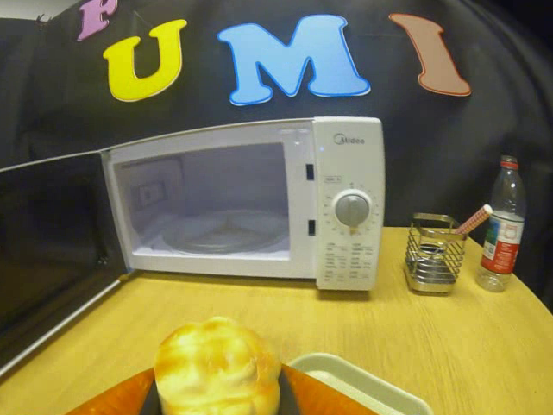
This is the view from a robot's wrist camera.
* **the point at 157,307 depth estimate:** 321 mm
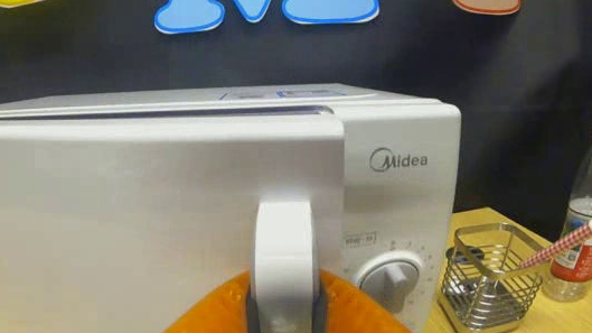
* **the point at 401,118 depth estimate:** 170 mm
